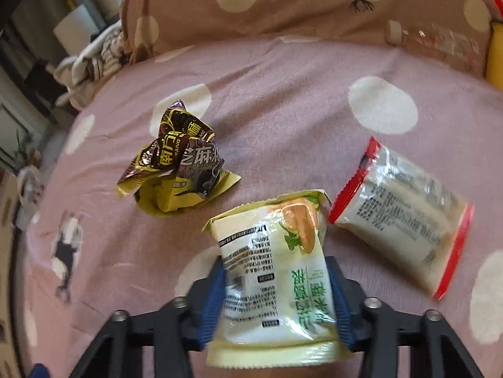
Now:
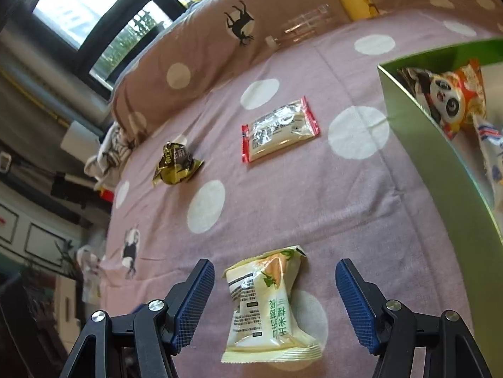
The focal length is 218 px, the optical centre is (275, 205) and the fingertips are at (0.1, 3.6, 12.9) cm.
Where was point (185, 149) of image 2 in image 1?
[212, 149]
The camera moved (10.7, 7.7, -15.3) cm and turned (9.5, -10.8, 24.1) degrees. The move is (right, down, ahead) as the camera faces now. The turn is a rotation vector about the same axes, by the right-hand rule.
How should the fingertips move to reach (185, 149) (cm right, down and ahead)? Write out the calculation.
Same point in image 1: (212, 149)
Lens distortion: too large to triangulate
Estimated depth ≈ 27.8 cm
Right of the camera ≈ -12.6 cm
Down from the camera ≈ -7.8 cm
Offset = (right, down, depth) − fingertips = (-12.6, -7.8, 27.8) − (0.1, 3.6, 12.9) = (-12.7, -11.4, 14.9) cm
Is that point where the fingertips would close? no
